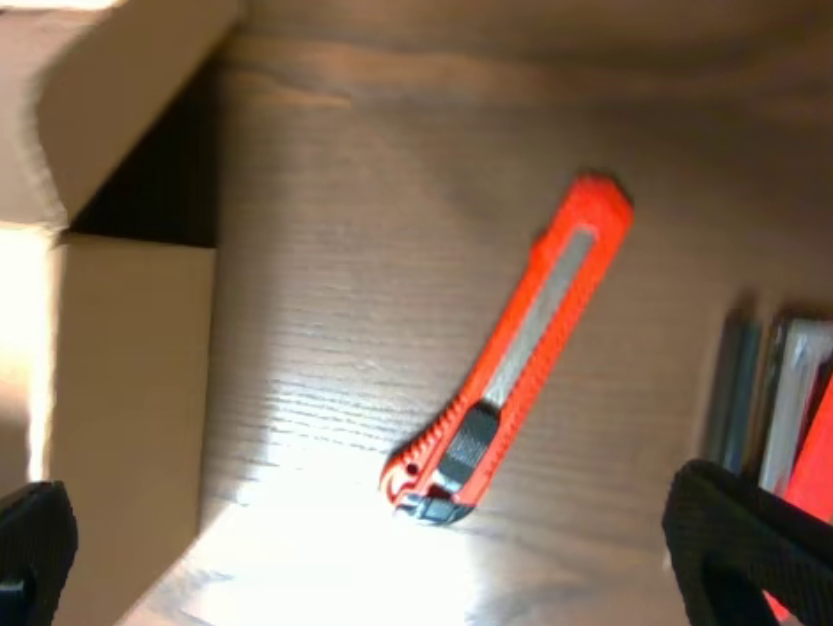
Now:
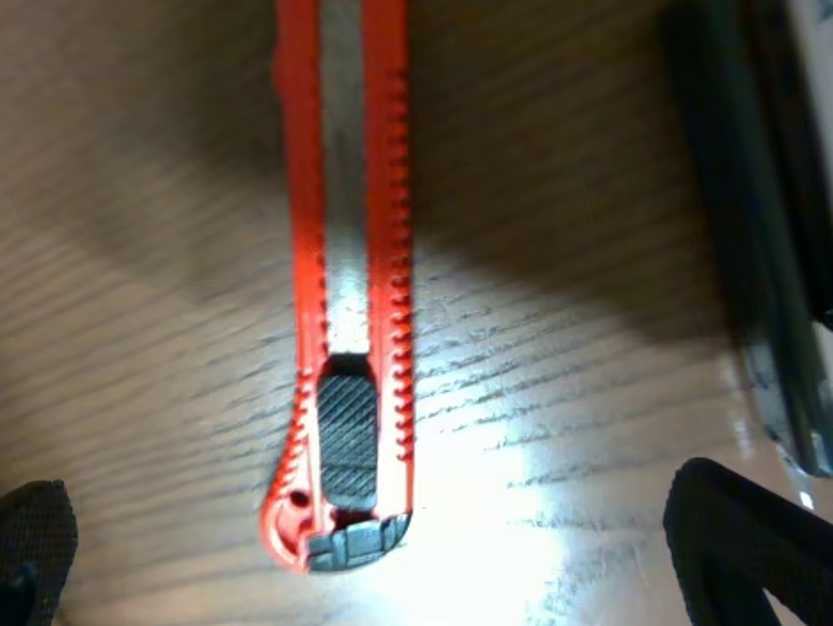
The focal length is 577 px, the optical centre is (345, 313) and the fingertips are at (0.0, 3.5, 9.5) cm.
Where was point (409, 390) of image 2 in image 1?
[511, 437]
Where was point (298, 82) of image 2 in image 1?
[543, 263]
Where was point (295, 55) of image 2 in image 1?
[549, 250]
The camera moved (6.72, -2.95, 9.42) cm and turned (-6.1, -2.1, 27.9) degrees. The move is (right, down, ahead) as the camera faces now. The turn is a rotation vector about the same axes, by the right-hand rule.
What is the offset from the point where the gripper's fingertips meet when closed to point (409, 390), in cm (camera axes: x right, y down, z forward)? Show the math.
In image 1: (511, 437)
Lens distortion: small
With the camera's turn undone = (511, 437) rotated by (6.1, 2.1, -27.9) degrees = (556, 281)
Disparity in x = 556 - 409 = 147 px
Pixels from centre = 556 - 345 = 211 px
Depth = (focal length * move right - pixels from centre * move ahead) / disparity = (577 * 6.72 - 211 * 9.42) / 147 = (3877.44 - 1987.62) / 147 = 1889.82 / 147 = 12.9 cm
Right of the camera = (x - centre x) * depth / focal length = (409 - 345) * 12.9 / 577 = 1.4 cm
Down from the camera = (y - centre y) * depth / focal length = (390 - 313) * 12.9 / 577 = 1.7 cm
Offset = (right, down, depth) - fingertips = (1.4, 1.7, 12.9) - (0.0, 3.5, 9.5) = (1.4, -1.8, 3.4) cm
If I closed now, would that point be between the fingertips? no
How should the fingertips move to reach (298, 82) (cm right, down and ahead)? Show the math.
In image 1: (543, 263)
Lens distortion: small
With the camera's turn undone = (543, 263) rotated by (6.1, 2.1, -27.9) degrees = (508, 106)
Disparity in x = 508 - 298 = 210 px
Pixels from centre = 508 - 345 = 163 px
Depth = (focal length * move right - pixels from centre * move ahead) / disparity = (577 * 6.72 - 163 * 9.42) / 210 = (3877.44 - 1535.46) / 210 = 2341.98 / 210 = 11.2 cm
Right of the camera = (x - centre x) * depth / focal length = (298 - 345) * 11.2 / 577 = -0.9 cm
Down from the camera = (y - centre y) * depth / focal length = (82 - 313) * 11.2 / 577 = -4.5 cm
Offset = (right, down, depth) - fingertips = (-0.9, -4.5, 11.2) - (0.0, 3.5, 9.5) = (-0.9, -8.0, 1.7) cm
If I closed now, would that point be between the fingertips? no
